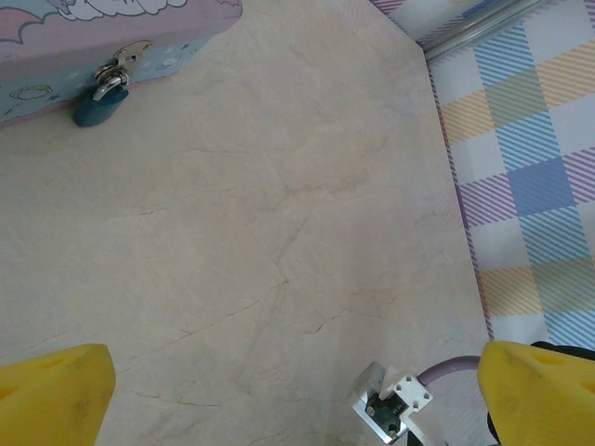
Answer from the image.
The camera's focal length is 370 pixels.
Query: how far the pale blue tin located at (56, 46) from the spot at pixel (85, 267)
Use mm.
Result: 109 mm
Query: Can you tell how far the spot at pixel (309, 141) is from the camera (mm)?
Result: 370 mm
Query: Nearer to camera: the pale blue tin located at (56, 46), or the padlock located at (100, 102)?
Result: The pale blue tin
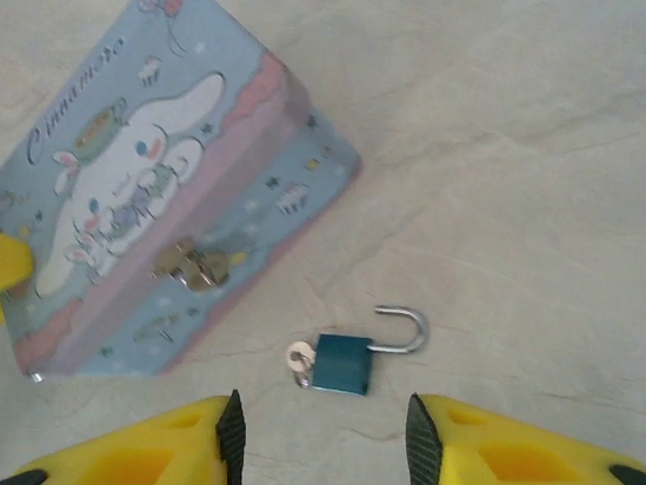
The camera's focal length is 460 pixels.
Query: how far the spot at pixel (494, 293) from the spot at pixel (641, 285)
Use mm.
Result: 50 mm
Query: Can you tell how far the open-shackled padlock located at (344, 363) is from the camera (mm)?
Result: 199 mm
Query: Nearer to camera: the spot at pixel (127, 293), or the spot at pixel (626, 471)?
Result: The spot at pixel (626, 471)
